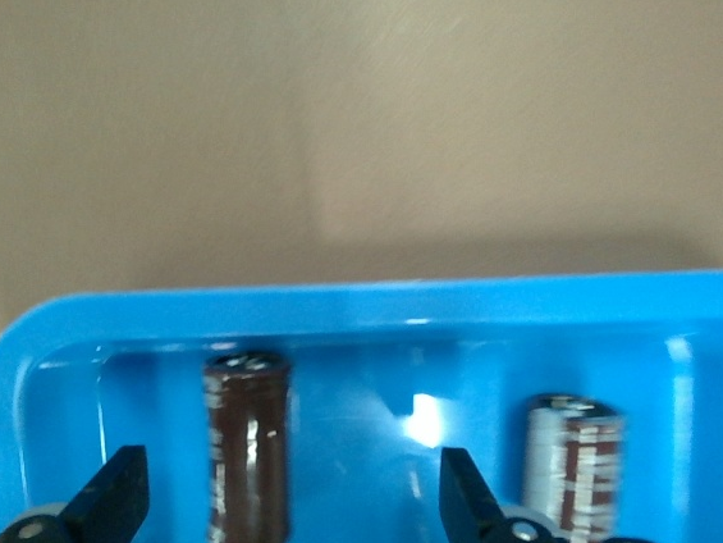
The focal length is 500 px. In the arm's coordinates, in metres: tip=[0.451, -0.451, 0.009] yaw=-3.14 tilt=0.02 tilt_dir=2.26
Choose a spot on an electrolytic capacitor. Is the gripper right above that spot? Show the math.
Electrolytic capacitor: pixel (247, 451)
Where the gripper would land: (294, 474)
Offset right in the picture ≈ -0.013 m
Offset up in the picture ≈ 0.016 m
Picture right, in the arm's axes = (cos(yaw), sin(yaw)) = (cos(-3.14), sin(-3.14)) = (-1.000, -0.002)
Picture up, in the arm's axes = (-sin(yaw), cos(yaw)) = (0.002, -1.000)
Move = offset right × picture right + offset up × picture up = -0.013 × (-1.000, -0.002) + 0.016 × (0.002, -1.000) = (0.013, -0.016) m
Goal = tip + move = (0.451, -0.451) + (0.013, -0.016) = (0.464, -0.467) m
Length of the move = √(0.013² + (-0.016)²) = 0.021 m
Lined up (within 0.02 m)? 0.021 ≥ 0.02, so no
